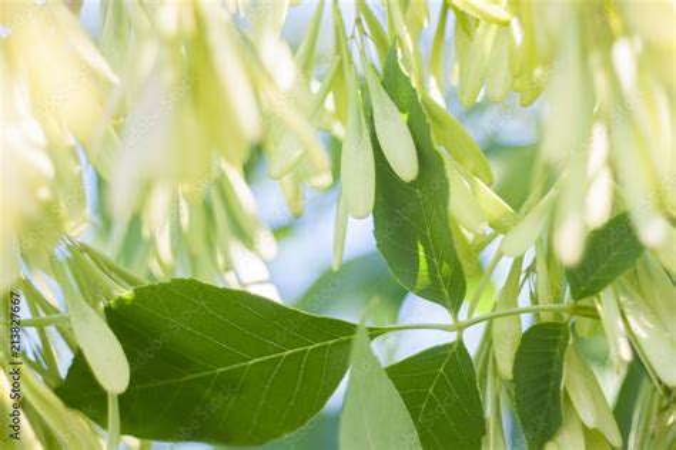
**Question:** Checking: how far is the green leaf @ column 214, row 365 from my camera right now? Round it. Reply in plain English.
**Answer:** The green leaf @ column 214, row 365 sits 49 centimetres from the camera.

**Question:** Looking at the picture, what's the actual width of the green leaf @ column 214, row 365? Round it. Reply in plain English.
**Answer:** The green leaf @ column 214, row 365 is roughly 4 centimetres across.

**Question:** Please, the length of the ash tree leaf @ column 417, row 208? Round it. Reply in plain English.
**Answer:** Measured end to end, the ash tree leaf @ column 417, row 208 is approximately 7 centimetres.

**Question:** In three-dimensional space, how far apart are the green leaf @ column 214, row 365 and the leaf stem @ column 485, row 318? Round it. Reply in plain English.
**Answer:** distance from the green leaf @ column 214, row 365 to the leaf stem @ column 485, row 318 is roughly 7 centimetres

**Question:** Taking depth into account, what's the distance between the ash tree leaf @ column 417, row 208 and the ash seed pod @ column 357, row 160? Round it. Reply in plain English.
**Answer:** The distance separating the ash tree leaf @ column 417, row 208 and the ash seed pod @ column 357, row 160 is roughly 2 centimetres.

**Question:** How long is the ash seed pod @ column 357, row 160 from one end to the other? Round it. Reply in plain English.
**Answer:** The span of the ash seed pod @ column 357, row 160 along its longest direction is 4 centimetres.

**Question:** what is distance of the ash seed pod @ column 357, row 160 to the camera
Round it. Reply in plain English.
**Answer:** The camera sees the ash seed pod @ column 357, row 160 at a depth of 46 centimetres.

